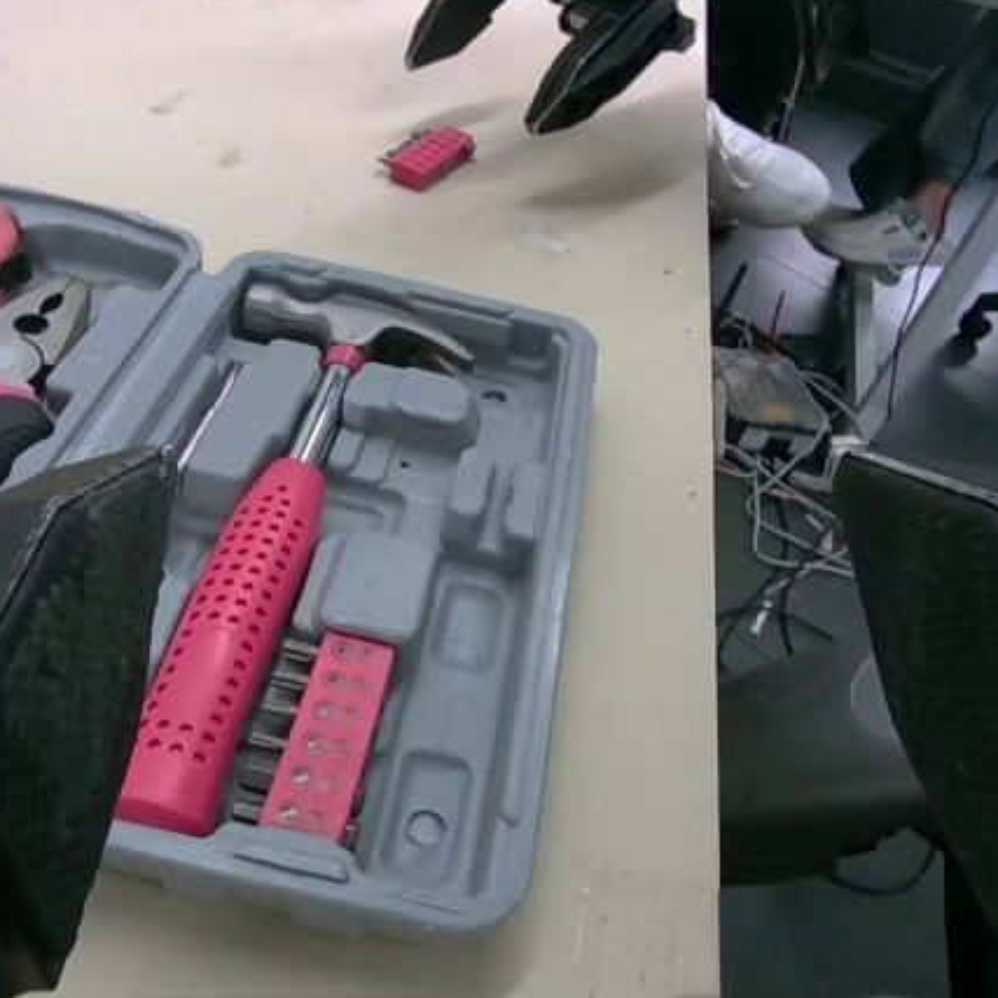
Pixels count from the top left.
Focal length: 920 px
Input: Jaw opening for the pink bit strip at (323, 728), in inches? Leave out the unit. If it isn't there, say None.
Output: 0.7
